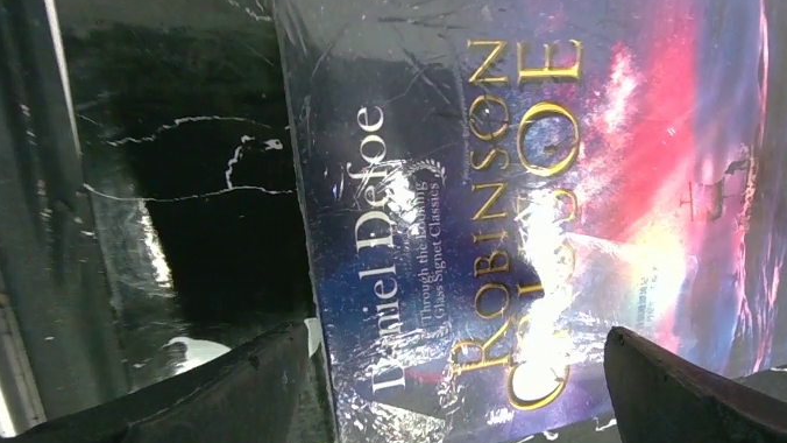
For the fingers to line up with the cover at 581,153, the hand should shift 4 cm to the right.
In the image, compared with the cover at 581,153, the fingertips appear lower.
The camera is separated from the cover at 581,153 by 15 cm.
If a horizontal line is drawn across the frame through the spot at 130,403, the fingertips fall above it.
